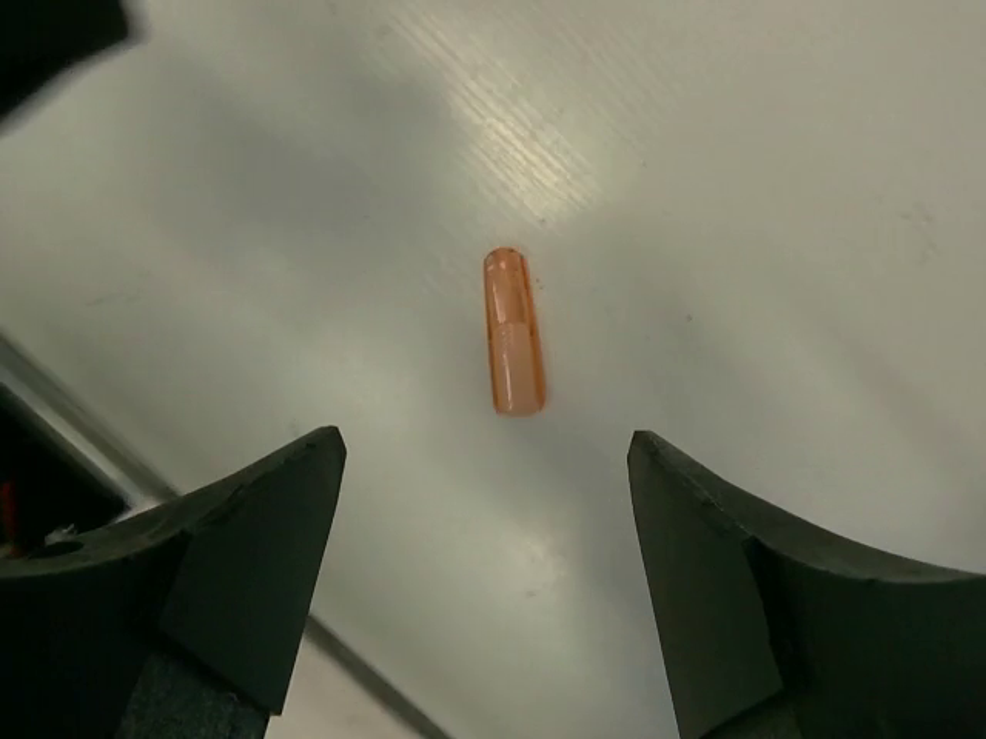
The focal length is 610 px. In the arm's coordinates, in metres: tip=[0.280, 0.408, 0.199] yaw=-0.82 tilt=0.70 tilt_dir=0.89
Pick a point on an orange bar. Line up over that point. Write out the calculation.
Orange bar: at (512, 327)
Going straight down, the gripper lands at: (535, 348)
Gap right in the picture ≈ -0.012 m
Gap up in the picture ≈ 0.011 m
Picture right, in the arm's axes = (cos(yaw), sin(yaw)) = (cos(-0.82), sin(-0.82)) = (0.682, -0.731)
Picture up, in the arm's axes = (-sin(yaw), cos(yaw)) = (0.731, 0.682)
Move = gap right * picture right + gap up * picture up = -0.012 * (0.682, -0.731) + 0.011 * (0.731, 0.682) = (0.000, 0.016) m
Target = tip + move = (0.280, 0.408) + (0.000, 0.016) = (0.280, 0.424) m
Distance to move = sqrt(0.000^2 + 0.016^2) = 0.016 m
Already lined up (within 0.02 m)? 0.016 < 0.02, so yes
